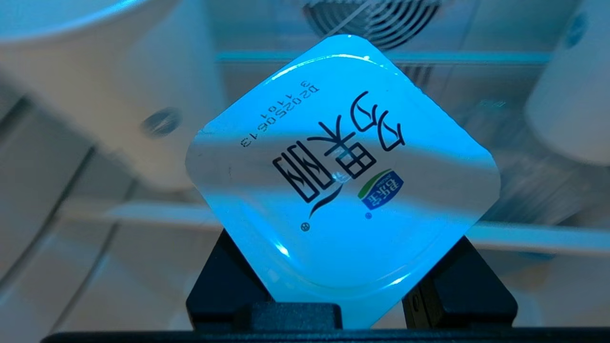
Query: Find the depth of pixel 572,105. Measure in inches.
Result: About 4.7 in
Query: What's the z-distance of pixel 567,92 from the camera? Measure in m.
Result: About 0.118 m
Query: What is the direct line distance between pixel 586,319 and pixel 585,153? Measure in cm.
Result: About 12.1 cm
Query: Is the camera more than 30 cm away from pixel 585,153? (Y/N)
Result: N
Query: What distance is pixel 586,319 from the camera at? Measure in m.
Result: About 0.185 m
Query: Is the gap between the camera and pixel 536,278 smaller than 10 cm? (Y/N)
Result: N
